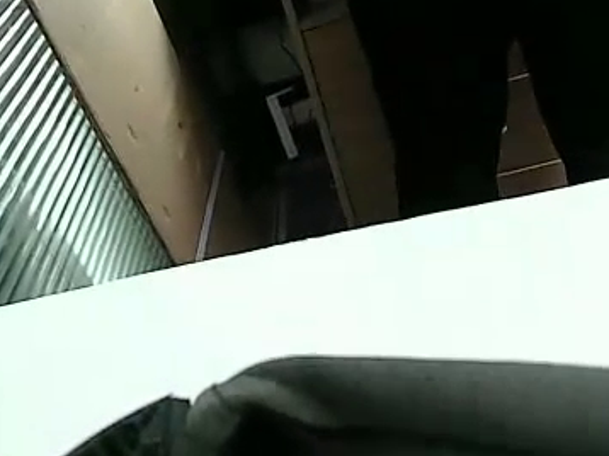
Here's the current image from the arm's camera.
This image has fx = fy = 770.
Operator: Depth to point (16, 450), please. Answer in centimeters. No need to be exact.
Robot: 53 centimeters
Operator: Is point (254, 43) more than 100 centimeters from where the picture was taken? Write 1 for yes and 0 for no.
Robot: 1
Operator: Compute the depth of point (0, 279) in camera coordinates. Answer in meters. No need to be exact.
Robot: 1.06 meters
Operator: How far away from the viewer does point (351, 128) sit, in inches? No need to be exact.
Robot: 64 inches
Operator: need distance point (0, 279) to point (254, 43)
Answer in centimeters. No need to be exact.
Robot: 130 centimeters
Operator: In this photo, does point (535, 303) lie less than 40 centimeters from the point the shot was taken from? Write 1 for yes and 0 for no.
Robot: 0
